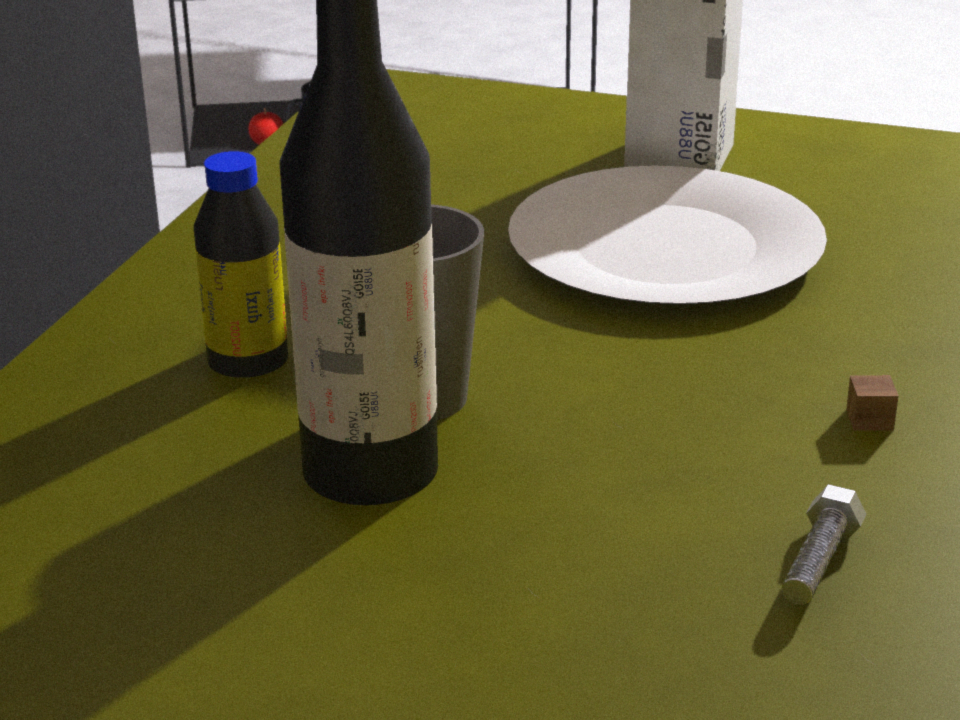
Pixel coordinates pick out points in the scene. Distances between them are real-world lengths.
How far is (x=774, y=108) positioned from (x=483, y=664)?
8.030ft

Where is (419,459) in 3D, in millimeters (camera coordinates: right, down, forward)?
(-33, 54, 916)

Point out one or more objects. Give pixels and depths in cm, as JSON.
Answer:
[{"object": "plate", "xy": [667, 234], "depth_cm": 119.3}, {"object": "bottle", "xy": [239, 271], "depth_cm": 99.9}]

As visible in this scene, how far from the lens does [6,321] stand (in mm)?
1445

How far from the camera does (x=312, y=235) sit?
84.1 centimetres

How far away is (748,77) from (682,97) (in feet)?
6.749

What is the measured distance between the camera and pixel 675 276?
1.137 meters

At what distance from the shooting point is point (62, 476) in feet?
3.093

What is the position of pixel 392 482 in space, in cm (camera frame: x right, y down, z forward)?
(-4.7, 6.6, 91.1)

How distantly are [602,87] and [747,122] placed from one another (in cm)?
185.7

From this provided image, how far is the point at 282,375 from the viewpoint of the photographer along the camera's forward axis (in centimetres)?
103.7

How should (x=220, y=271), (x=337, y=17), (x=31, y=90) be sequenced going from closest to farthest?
(x=337, y=17), (x=220, y=271), (x=31, y=90)

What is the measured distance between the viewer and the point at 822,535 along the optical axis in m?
0.854

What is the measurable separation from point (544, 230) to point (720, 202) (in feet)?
0.457

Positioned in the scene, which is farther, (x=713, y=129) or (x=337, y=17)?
(x=713, y=129)

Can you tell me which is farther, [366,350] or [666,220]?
[666,220]

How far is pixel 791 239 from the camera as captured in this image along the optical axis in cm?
116.8

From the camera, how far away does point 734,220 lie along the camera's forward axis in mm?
1211
